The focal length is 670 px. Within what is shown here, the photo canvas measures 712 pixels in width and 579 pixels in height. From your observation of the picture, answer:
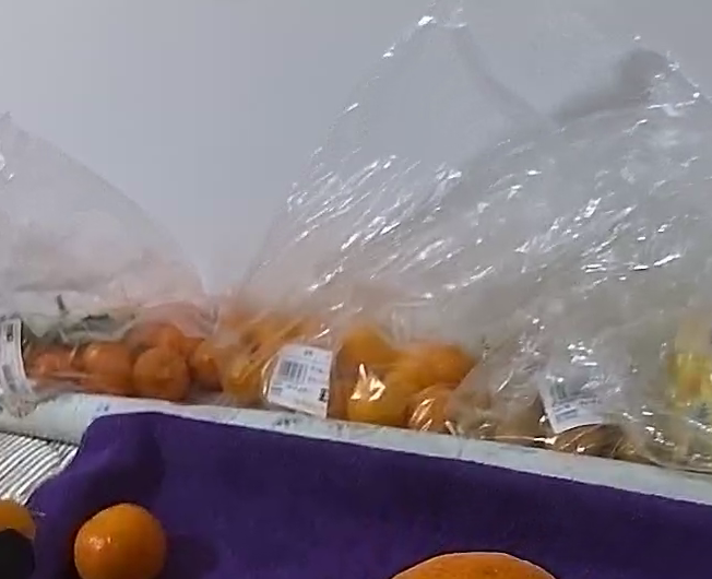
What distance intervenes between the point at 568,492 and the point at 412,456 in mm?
69

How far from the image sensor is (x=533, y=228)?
1.182 ft

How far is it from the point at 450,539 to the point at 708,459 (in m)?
0.115

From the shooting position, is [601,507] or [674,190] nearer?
[601,507]

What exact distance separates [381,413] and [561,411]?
9.5cm

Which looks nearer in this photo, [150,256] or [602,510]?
[602,510]

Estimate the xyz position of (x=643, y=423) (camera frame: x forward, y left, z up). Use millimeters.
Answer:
(268, -124, -55)

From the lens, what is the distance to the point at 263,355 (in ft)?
1.398

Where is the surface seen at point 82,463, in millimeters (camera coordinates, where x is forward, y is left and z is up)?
(306, 137, -77)

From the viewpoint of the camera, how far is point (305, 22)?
16.48 inches

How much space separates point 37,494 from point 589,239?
0.302m

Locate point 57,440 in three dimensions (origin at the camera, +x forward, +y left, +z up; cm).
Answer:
(41.8, 20.5, -8.8)

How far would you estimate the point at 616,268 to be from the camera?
1.074 ft

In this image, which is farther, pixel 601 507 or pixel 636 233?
pixel 636 233

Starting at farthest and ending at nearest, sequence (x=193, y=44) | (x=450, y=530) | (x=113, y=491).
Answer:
(x=193, y=44) > (x=113, y=491) > (x=450, y=530)

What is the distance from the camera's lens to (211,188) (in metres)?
0.476

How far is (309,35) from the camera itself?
41.9 centimetres

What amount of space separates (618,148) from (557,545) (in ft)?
0.738

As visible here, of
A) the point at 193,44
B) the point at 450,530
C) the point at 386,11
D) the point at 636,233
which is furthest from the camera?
the point at 193,44

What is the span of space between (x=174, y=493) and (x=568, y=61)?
1.039 ft

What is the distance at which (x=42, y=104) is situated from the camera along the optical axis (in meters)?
0.523

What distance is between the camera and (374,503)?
278 mm

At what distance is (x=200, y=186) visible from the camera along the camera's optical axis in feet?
1.569
